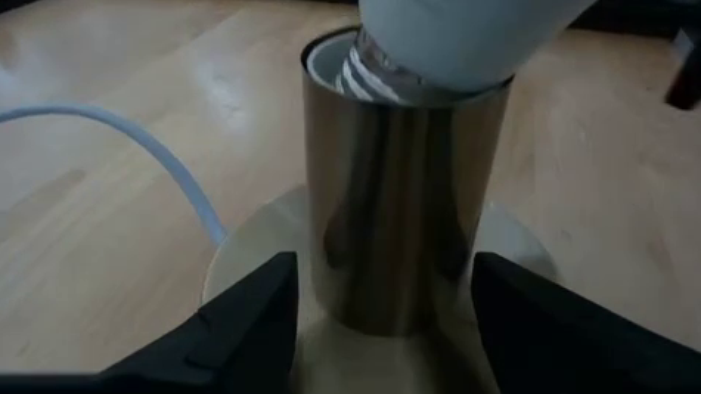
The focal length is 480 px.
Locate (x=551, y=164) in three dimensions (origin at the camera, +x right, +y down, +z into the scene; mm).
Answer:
(85, -14, 202)

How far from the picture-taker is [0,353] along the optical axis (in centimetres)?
12.6

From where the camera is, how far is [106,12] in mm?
357

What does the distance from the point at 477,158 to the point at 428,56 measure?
2.2cm

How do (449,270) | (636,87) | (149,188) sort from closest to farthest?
(449,270) → (149,188) → (636,87)

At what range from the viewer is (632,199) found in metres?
0.184

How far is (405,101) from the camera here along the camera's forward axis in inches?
3.00

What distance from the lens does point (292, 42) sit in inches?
12.14

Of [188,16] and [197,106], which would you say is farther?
[188,16]

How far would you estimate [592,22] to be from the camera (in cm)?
33.2

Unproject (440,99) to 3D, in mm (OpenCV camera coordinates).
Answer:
(14, -16, 77)

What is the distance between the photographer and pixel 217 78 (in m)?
0.264

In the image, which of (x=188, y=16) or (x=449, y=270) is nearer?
(x=449, y=270)

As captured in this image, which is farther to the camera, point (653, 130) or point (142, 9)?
point (142, 9)

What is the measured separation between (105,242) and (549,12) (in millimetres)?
151

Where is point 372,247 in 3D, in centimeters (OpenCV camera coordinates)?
(0.4, 1.0, 9.4)

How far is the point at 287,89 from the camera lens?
25.3cm

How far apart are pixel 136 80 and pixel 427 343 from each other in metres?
0.226

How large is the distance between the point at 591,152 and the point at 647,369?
0.562 ft

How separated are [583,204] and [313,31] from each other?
0.215 meters

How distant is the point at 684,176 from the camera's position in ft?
0.645

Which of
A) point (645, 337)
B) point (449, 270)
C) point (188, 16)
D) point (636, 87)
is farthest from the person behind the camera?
point (188, 16)

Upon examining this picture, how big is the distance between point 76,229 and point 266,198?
6.7cm
